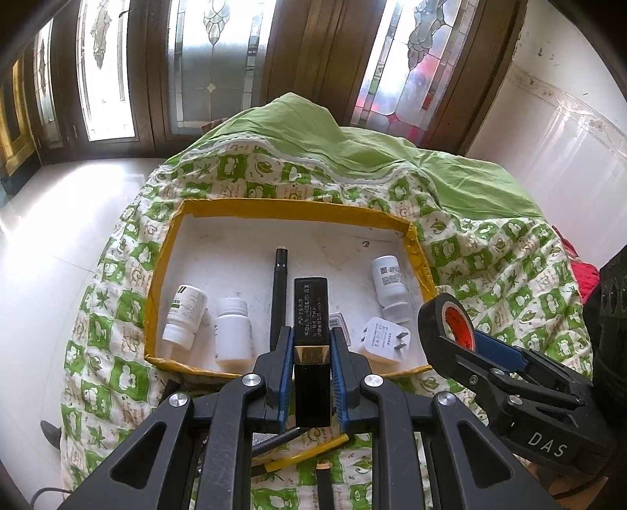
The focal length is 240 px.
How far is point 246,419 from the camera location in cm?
6.5

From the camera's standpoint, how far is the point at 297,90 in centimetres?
81.8

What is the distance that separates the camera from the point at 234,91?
33.18 inches

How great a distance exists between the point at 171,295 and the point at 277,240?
5.57 inches

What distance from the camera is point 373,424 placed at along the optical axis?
0.065 m

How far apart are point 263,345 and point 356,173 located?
32.8 centimetres

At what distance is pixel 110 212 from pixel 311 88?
42.47 inches

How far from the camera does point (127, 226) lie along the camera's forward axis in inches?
10.40

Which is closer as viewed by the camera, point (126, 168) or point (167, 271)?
point (167, 271)

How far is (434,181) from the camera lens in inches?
16.50

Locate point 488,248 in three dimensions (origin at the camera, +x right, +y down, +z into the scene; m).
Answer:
(0.258, -0.031, 0.277)

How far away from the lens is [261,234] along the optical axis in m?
0.289

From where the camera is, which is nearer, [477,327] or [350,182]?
[477,327]

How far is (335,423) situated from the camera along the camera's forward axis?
7.94 inches

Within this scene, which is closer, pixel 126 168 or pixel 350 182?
pixel 350 182

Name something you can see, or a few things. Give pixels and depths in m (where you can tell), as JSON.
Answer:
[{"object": "yellow pencil", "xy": [306, 452], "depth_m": 0.176}, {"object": "gold band", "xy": [312, 355]}, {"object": "white plug adapter", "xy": [382, 338], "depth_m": 0.229}, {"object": "yellow-rimmed white tray", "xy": [289, 206], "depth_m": 0.277}, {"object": "black pen", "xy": [278, 291], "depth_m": 0.249}]

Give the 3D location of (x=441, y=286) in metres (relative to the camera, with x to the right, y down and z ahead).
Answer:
(0.176, 0.022, 0.289)

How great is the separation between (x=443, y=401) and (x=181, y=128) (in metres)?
1.425
